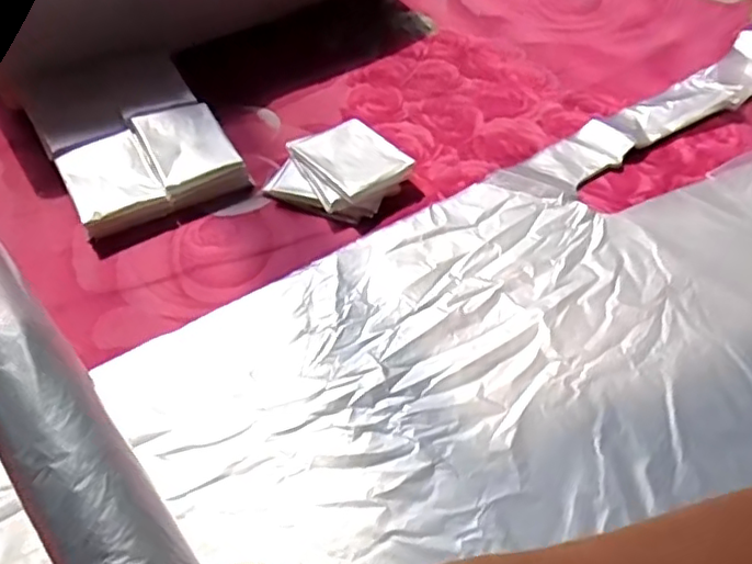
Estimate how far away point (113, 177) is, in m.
0.51
